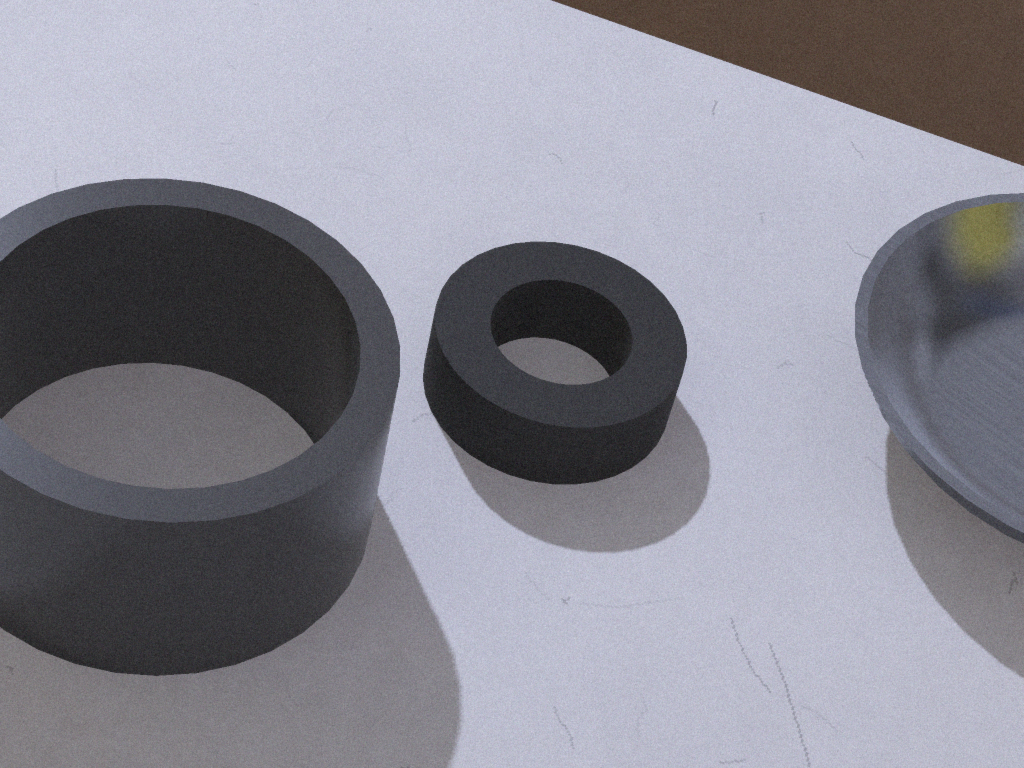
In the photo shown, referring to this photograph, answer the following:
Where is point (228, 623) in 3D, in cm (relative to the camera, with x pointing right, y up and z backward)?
(-5.5, -4.6, -45.2)

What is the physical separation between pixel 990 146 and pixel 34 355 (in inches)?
23.22

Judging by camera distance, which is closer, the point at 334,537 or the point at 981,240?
the point at 334,537

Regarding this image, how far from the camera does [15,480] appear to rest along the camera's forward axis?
42.6 centimetres

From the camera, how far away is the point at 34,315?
0.485 metres

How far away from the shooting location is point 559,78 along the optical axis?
605mm

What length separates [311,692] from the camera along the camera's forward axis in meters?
0.463

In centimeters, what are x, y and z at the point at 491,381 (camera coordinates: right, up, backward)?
(-0.4, 0.1, -50.2)

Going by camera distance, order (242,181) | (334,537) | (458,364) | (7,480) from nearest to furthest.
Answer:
1. (7,480)
2. (334,537)
3. (458,364)
4. (242,181)

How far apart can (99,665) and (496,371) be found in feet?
0.353

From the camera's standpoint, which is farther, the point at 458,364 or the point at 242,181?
the point at 242,181

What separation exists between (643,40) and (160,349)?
178 mm

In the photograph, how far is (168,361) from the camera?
1.688 feet

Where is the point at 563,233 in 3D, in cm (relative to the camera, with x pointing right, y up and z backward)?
(1.2, 3.6, -56.5)

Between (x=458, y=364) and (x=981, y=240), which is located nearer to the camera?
(x=458, y=364)

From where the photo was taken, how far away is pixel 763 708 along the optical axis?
478 mm

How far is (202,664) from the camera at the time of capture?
18.09 inches

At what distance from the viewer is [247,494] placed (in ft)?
1.417

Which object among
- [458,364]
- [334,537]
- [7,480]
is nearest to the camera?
[7,480]

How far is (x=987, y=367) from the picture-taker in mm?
552

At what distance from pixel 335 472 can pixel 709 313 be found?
145 millimetres

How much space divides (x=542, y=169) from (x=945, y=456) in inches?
4.95

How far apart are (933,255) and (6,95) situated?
0.227 m
